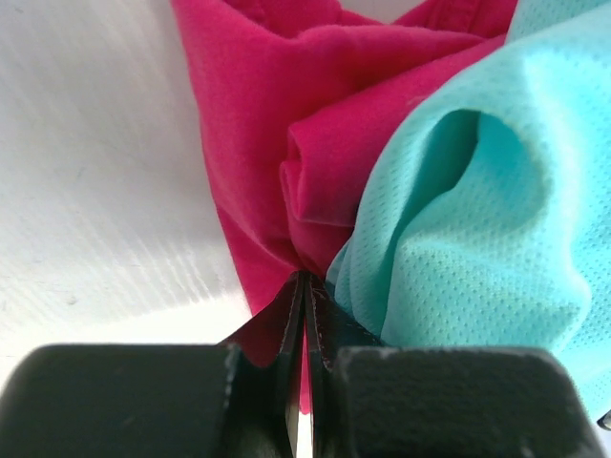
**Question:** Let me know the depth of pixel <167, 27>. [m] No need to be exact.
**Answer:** ~0.10 meters

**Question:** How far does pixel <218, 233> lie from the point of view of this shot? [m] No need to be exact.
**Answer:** ~0.15 meters

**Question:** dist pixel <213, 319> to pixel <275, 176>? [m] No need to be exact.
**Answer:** ~0.09 meters

